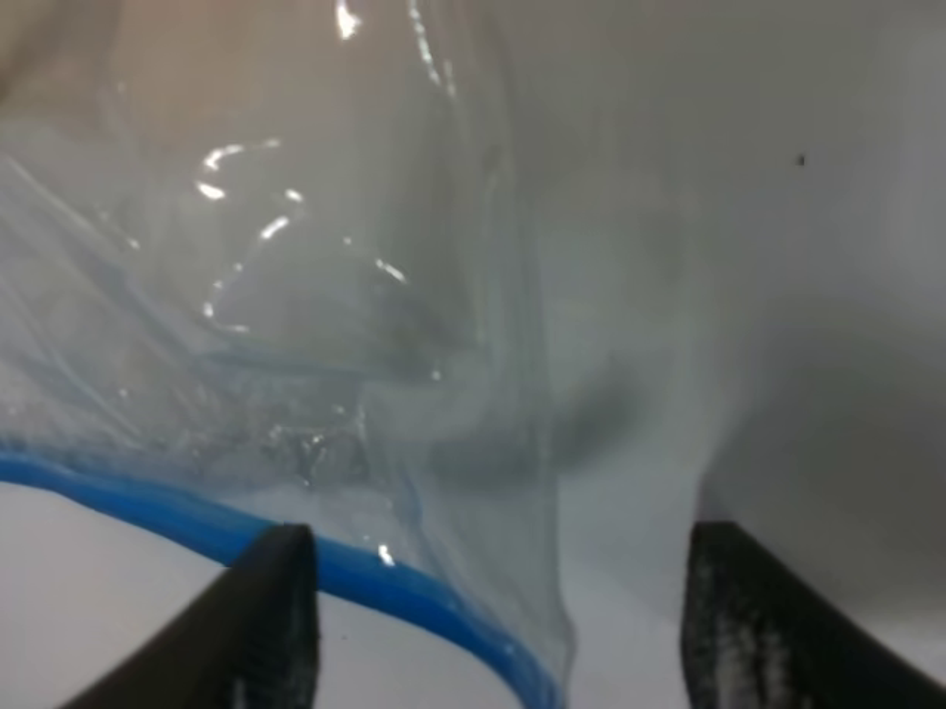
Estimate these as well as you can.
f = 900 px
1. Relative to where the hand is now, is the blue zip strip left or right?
Left.
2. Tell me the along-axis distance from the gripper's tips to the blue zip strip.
About 2.8 cm.
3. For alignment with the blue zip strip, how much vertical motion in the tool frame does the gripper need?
2.1 cm down.
